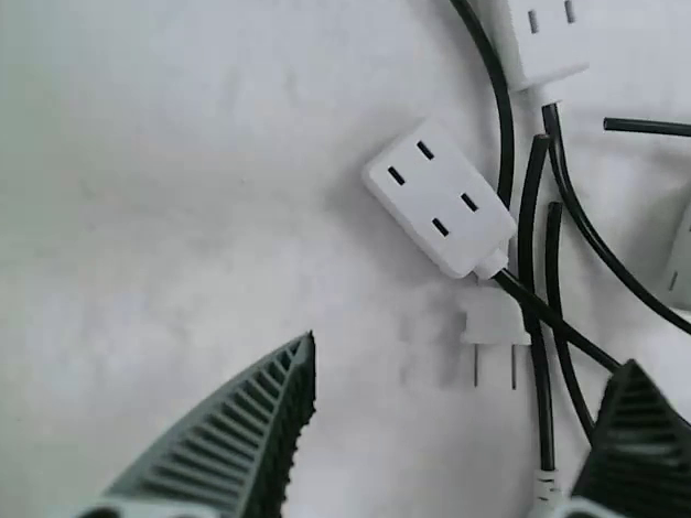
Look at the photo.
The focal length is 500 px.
What's the distance from my viewpoint to the spot at (14, 293)? Roughly is fine.

The camera is 18 cm from the spot at (14, 293).

Checking: how far is the spot at (294, 322) from the small loose plug near (492, 330)? Roughly is fine.

Straight line: 7 cm.

What's the range from the camera to the small loose plug near (492, 330)? Roughly is fine.

Roughly 19 cm from the viewpoint.

How far into the scene is the spot at (63, 337), counting from the camera? Roughly is fine.

I'd say 19 cm.

Along the viewing direction, how far away is the spot at (391, 352)? Roughly is fine.

Roughly 19 cm.

From the spot at (464, 443), how far is the spot at (14, 293)? Roughly is fine.

It comes to 18 cm.

Tell me the distance between the camera and the spot at (464, 443). Roughly is fine.

The depth is 20 cm.

Checking: how far is the spot at (582, 395) from my camera right now? Roughly is fine.

The spot at (582, 395) sits about 19 cm away.

